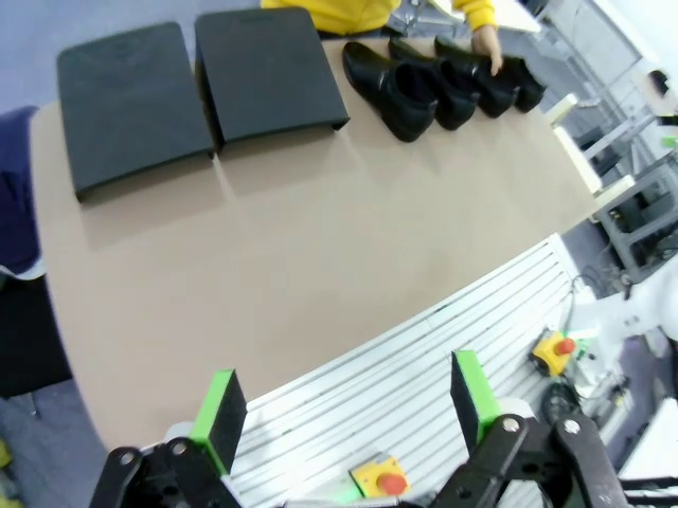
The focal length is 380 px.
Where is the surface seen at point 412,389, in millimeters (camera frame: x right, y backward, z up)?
(131, -695, -247)

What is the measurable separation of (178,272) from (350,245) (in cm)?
26.2

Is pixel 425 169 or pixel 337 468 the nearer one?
pixel 337 468

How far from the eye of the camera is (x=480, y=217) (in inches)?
28.13

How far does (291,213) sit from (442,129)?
0.397 meters

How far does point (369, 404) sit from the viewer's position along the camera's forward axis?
2.168ft

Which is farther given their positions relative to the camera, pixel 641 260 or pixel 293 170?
pixel 641 260

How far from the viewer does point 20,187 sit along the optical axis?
2.400 feet

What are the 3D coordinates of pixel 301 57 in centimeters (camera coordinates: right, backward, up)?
(-7.2, -59.2, 34.4)

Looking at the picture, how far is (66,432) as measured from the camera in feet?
3.326

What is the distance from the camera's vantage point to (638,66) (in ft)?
7.890

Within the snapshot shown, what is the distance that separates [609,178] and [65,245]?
121.12 inches

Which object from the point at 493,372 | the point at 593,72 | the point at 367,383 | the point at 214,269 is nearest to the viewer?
the point at 214,269

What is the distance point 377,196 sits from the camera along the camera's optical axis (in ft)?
2.137

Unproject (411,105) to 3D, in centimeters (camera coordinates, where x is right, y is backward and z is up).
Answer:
(12.3, -65.4, 28.0)

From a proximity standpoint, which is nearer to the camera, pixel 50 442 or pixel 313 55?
pixel 313 55

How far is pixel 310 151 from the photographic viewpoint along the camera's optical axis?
639mm

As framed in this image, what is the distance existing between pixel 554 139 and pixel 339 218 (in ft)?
2.363

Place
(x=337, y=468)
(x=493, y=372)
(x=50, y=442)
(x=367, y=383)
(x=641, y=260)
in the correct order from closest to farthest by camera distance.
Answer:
(x=337, y=468) → (x=367, y=383) → (x=493, y=372) → (x=50, y=442) → (x=641, y=260)

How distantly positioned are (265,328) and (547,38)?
3.919 meters

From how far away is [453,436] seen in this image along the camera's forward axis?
68.6cm

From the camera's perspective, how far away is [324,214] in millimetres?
605

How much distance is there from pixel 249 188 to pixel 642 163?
3.653m
